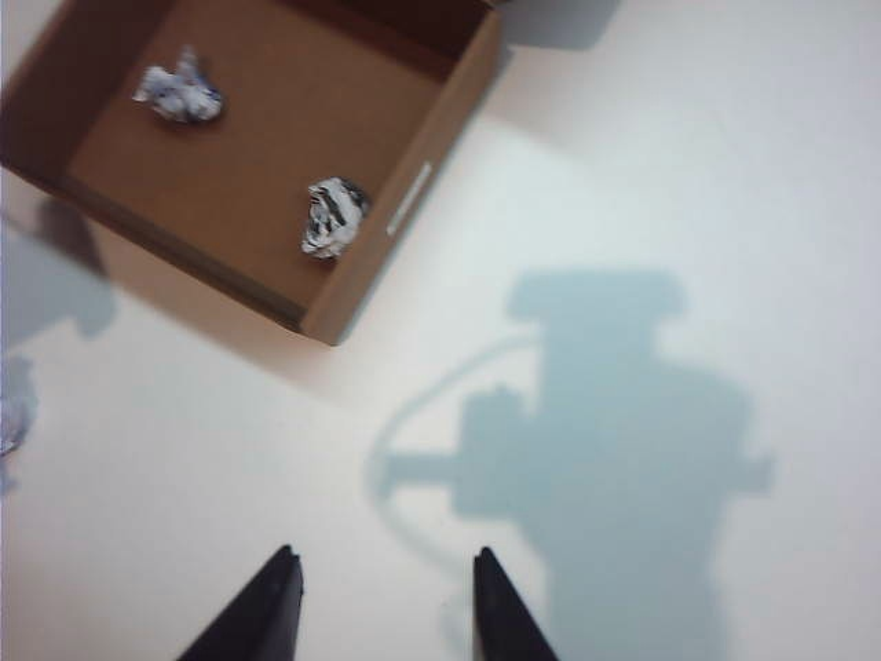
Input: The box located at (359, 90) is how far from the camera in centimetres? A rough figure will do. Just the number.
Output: 37
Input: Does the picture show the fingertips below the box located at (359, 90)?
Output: yes
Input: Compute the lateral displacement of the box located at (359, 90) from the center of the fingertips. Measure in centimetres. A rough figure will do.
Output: 5 to the left
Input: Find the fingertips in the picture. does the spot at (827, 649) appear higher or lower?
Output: lower
